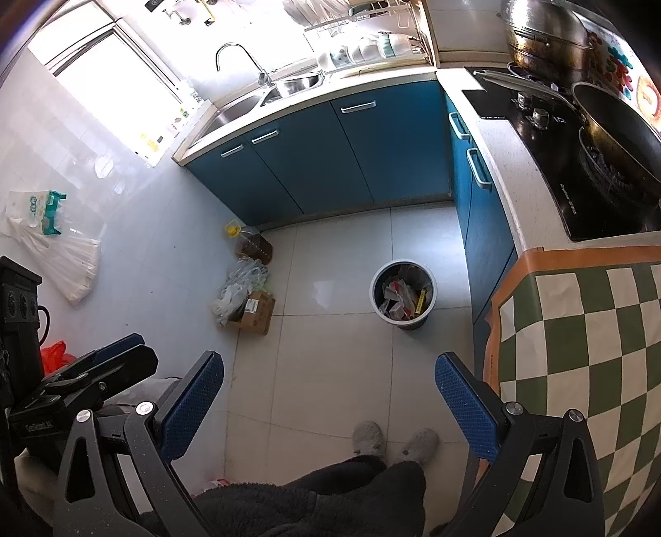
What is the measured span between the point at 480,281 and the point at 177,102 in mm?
1670

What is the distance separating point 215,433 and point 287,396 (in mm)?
474

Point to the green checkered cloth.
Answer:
(578,331)

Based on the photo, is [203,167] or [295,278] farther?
[295,278]

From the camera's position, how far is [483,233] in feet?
1.920

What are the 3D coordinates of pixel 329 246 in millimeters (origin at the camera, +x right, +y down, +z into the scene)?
(19, -173, 1367)

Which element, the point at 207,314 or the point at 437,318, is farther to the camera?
the point at 207,314

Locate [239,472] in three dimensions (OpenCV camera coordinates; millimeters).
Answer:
(-458, 1030, 1011)

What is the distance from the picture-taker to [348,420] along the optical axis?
37.98 inches

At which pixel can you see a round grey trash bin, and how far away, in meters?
(404, 291), 0.951 meters

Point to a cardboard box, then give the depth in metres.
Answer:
[254, 312], 1.202 metres

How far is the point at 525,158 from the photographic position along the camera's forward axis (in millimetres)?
343

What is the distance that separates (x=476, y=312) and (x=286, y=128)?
98.5 centimetres

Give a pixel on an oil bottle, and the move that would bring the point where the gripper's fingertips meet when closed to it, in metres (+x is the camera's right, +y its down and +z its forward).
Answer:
[252, 244], offset (-0.398, -0.223, 1.216)

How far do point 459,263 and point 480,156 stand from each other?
0.662 metres

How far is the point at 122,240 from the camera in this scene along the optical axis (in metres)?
0.770

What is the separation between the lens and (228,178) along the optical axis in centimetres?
114.4

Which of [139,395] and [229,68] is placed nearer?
[139,395]

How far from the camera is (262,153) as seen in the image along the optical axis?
3.285ft

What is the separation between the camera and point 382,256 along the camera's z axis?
122.0 centimetres

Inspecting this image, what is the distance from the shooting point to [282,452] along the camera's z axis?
39.09 inches
